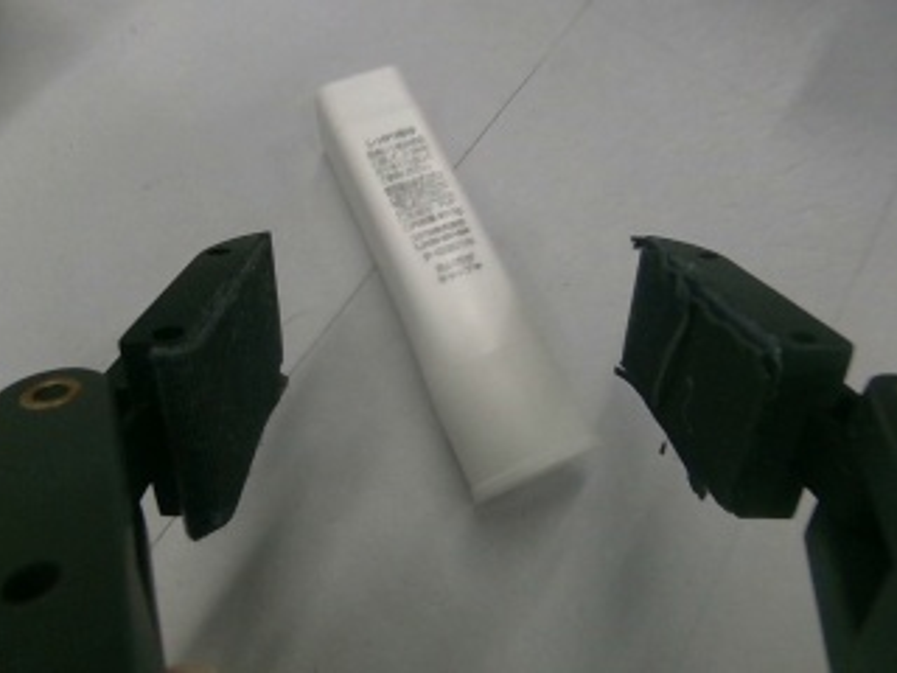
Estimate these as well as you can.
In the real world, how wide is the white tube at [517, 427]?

2.0 cm

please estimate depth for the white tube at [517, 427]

10.1 cm

